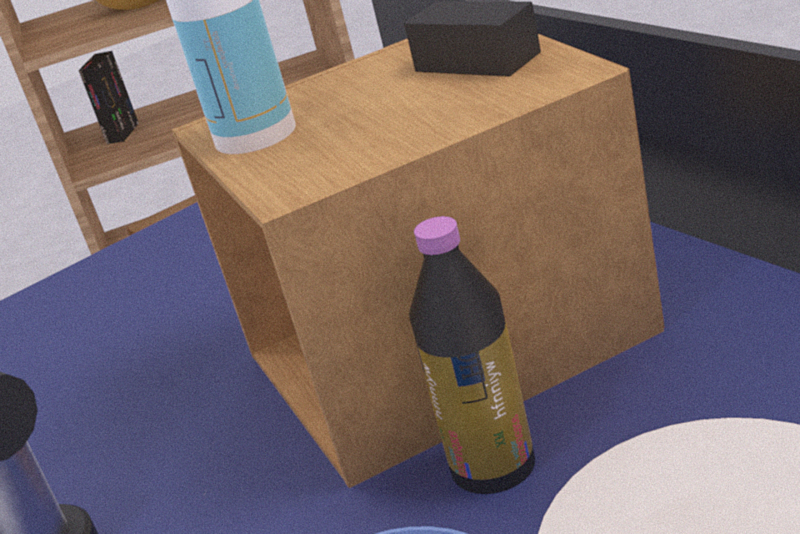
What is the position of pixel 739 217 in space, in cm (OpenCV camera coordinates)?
(34.4, -5.0, 117.8)

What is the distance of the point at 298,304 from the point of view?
847 millimetres

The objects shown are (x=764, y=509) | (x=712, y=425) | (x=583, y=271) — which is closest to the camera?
(x=764, y=509)

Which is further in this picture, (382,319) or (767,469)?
(382,319)

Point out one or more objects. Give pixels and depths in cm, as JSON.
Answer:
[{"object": "box", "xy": [473, 37], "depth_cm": 94.1}]

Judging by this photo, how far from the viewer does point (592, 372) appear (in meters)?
0.987

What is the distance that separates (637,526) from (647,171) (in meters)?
0.539

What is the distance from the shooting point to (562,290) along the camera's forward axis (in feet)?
3.111

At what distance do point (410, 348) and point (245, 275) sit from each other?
246 millimetres

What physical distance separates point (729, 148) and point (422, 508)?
500 mm

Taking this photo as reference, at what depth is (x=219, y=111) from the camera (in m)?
0.916

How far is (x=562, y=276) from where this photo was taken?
0.943 m

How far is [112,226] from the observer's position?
366.6 cm

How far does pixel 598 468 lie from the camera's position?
0.849 metres

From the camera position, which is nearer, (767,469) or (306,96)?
(767,469)

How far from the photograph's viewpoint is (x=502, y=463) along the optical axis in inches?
34.35

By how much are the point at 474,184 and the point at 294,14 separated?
14.738 ft

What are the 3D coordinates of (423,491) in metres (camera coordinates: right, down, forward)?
(0.019, 0.175, 0.906)
